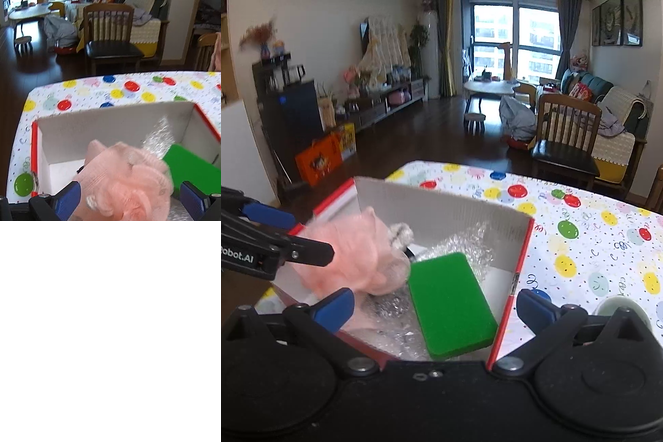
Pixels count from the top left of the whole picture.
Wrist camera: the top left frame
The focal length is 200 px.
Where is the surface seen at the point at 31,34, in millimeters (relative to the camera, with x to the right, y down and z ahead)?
(-1376, -1344, 3179)

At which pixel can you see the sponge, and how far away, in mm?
(194, 172), 252 mm

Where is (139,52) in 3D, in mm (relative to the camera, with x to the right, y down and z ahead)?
(221, -459, 1539)

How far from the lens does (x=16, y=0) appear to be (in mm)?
3858

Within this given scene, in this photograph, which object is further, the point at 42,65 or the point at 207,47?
the point at 42,65

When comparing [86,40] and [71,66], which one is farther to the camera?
[71,66]

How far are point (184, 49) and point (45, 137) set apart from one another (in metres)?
2.302

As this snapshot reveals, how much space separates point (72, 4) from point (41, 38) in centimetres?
82.1

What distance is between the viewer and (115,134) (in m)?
0.344

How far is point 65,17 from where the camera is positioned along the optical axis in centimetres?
377.9

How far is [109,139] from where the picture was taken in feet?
1.142

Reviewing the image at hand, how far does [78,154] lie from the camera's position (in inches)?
13.85

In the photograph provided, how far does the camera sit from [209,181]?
0.240 m

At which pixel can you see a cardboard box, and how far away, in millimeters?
(111, 118), 323 millimeters

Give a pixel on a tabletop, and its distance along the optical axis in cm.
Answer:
(214,94), 56.0 cm

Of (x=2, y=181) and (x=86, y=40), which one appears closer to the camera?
(x=2, y=181)

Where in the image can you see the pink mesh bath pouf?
(124, 191)

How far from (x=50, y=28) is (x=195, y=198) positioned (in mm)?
2479

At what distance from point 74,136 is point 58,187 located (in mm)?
91

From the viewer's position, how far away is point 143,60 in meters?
2.110

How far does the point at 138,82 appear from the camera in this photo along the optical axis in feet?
1.909
